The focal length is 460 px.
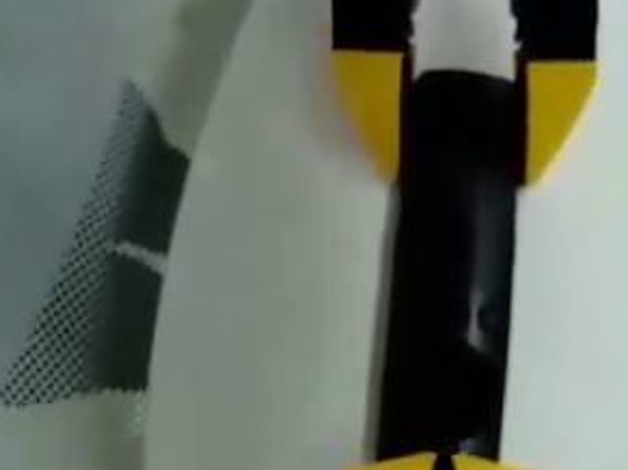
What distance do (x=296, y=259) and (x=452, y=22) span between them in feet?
0.378

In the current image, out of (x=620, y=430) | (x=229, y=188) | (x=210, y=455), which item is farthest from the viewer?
(x=229, y=188)

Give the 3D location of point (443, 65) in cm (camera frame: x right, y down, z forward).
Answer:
(4.8, -6.7, 16.5)

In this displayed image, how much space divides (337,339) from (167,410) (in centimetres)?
7.4

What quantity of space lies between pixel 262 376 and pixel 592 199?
133mm

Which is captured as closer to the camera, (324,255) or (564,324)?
(564,324)

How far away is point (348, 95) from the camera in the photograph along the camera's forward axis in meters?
0.135

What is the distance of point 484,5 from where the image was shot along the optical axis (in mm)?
168

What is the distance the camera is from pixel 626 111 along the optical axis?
0.142m

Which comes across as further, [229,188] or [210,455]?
[229,188]

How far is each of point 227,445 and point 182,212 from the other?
0.089 metres

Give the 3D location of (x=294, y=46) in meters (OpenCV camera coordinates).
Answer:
(-0.012, -0.080, 0.185)

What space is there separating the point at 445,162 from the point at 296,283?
0.065 metres

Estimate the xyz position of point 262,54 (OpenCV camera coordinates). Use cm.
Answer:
(-2.6, -7.7, 18.8)

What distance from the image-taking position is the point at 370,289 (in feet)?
0.499

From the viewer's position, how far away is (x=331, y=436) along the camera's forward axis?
14.4 centimetres

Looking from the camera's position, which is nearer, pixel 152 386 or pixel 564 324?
pixel 564 324

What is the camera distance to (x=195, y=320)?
6.54 inches

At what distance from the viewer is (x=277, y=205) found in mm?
168

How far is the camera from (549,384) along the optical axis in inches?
5.09

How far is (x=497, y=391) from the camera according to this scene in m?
0.125

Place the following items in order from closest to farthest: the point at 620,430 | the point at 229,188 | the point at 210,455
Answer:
the point at 620,430 → the point at 210,455 → the point at 229,188

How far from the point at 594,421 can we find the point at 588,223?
7.0cm
